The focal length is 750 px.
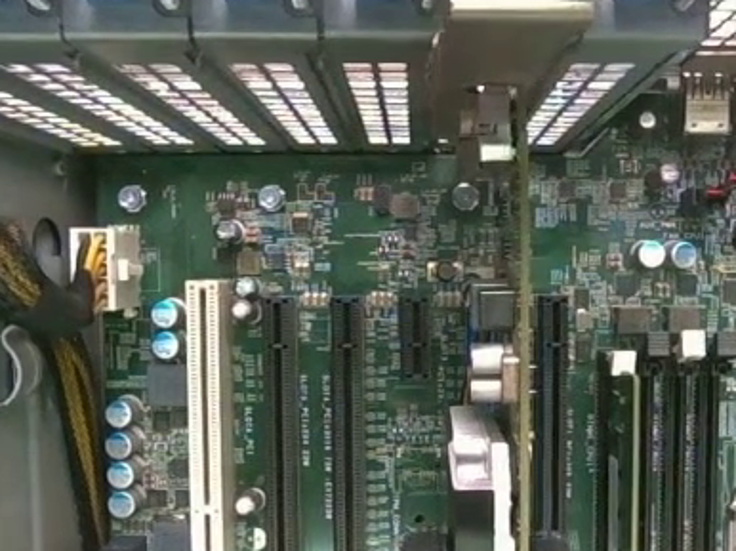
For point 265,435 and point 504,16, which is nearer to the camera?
point 504,16

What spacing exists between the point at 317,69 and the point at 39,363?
0.366 feet

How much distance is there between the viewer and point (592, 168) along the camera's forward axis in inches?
8.84

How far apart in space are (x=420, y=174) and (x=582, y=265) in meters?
0.056

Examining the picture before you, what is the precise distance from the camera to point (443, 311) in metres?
0.227

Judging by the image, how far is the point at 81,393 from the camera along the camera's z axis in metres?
0.220

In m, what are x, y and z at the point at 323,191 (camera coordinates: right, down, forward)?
(-0.013, -0.025, 0.230)

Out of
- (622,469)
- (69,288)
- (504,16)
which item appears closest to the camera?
(504,16)

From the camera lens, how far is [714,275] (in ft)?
0.726

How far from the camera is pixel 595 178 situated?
224 millimetres

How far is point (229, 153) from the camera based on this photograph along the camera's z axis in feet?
0.759

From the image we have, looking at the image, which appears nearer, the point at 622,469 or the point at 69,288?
the point at 69,288

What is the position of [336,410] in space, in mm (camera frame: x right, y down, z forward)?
(-9, 41, 228)

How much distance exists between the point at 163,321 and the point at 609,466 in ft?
0.459

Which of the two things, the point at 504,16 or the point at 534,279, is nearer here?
the point at 504,16

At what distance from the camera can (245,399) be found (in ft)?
0.754

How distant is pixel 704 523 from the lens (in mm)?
219

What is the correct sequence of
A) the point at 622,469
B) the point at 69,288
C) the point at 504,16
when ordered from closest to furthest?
the point at 504,16 → the point at 69,288 → the point at 622,469

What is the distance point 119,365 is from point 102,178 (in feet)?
0.185

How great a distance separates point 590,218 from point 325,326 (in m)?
0.087

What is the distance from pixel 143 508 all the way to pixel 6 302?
0.299 feet

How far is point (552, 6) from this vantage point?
112 millimetres

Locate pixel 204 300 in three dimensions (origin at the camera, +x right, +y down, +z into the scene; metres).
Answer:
(-0.047, 0.007, 0.222)
